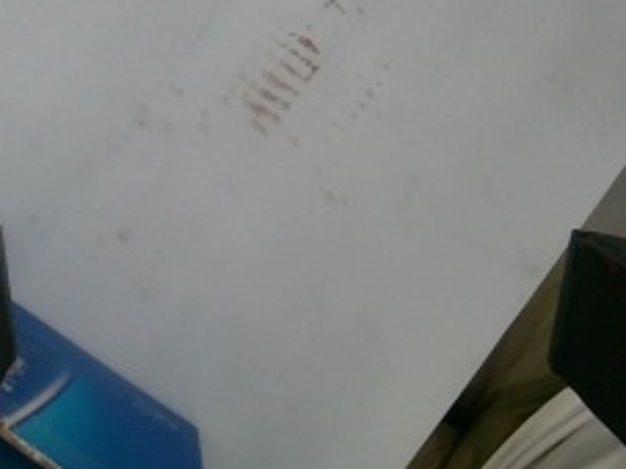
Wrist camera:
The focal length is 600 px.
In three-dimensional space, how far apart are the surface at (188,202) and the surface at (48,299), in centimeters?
11.1 cm

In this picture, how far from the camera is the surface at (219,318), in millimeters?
397 mm

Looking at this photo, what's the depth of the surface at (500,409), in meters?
0.573 m

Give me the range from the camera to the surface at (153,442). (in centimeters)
32.4 cm

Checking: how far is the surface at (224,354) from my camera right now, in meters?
0.399 m

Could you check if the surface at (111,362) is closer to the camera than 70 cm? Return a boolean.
True

